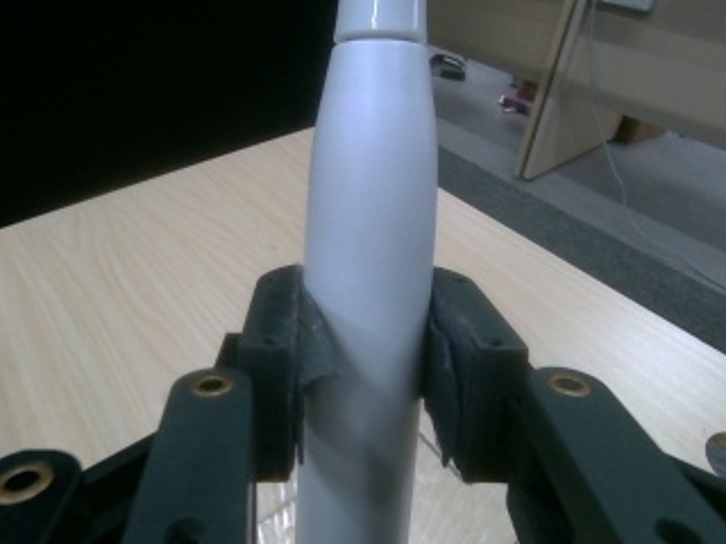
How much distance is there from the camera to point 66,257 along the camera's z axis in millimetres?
433

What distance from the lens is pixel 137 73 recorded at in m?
0.584

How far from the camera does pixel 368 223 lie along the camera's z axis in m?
0.085

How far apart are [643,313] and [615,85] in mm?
1190

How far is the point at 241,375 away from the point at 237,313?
1.105 ft

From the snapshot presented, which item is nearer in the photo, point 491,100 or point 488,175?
point 488,175

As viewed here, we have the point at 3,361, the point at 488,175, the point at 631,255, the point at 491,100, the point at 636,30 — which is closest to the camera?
the point at 3,361

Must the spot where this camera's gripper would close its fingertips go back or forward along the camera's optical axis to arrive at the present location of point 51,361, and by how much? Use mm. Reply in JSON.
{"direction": "forward", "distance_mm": 233}

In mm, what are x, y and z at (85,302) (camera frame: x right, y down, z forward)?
(-233, 26, 392)

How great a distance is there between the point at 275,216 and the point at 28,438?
287 millimetres

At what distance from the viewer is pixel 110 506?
6.1 centimetres

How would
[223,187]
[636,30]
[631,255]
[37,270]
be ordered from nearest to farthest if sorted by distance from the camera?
[37,270], [223,187], [636,30], [631,255]

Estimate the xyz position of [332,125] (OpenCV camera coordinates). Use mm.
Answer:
(-5, -25, 86)

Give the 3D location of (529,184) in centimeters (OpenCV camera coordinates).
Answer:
(54.4, -28.8, 168.3)

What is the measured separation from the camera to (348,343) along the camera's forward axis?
89mm

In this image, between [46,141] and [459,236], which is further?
[46,141]

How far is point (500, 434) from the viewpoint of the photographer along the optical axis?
0.077m

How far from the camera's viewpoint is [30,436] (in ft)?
0.988

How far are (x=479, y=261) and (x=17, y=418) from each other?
38.5 centimetres

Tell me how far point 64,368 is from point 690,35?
57.78 inches

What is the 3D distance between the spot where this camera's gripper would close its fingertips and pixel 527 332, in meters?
0.318

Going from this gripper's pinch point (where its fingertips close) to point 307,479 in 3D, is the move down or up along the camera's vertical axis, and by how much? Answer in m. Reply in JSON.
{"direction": "down", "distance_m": 0.035}

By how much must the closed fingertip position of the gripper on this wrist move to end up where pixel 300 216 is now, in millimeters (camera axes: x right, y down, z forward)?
(-62, -63, 386)

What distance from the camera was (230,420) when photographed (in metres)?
0.061

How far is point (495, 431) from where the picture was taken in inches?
3.04

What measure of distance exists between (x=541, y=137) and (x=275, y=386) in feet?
5.497

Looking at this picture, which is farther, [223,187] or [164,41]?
[164,41]
